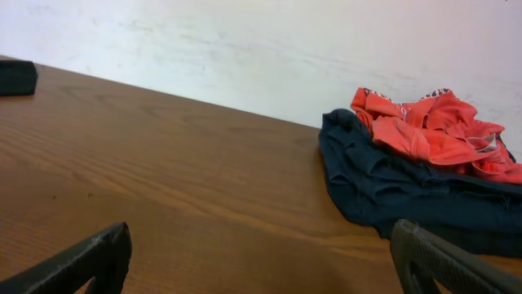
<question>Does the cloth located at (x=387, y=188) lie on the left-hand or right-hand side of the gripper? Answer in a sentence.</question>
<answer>Compared with the jaws, the cloth located at (x=387, y=188) is off to the right.</answer>
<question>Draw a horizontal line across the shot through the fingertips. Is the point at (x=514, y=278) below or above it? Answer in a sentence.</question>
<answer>In the shot, the point at (x=514, y=278) is below the fingertips.</answer>
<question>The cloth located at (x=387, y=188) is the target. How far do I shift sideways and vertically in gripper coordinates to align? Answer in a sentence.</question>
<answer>It's 163 millimetres right and 118 millimetres down in the gripper's frame.</answer>
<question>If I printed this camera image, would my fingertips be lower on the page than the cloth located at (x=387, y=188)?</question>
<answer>Yes.</answer>
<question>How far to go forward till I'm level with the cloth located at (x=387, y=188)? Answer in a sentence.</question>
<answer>Moving straight along its axis, the tool tip reaches the level of the cloth located at (x=387, y=188) after 213 millimetres.</answer>
